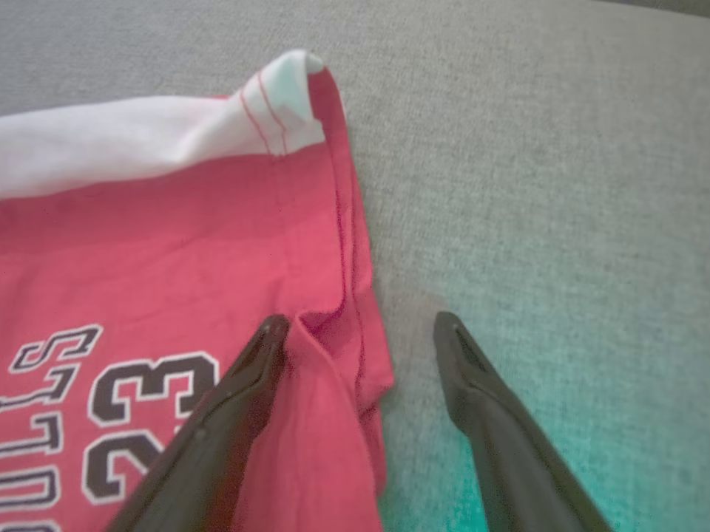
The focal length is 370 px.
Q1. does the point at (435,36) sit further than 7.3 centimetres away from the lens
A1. Yes

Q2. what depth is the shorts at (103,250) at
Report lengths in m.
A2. 0.109 metres

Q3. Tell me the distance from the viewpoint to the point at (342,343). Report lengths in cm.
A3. 9.2 centimetres

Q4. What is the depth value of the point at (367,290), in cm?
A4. 9.8 centimetres

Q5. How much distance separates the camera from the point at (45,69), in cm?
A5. 15.7 centimetres

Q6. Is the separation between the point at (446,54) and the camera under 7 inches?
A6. Yes

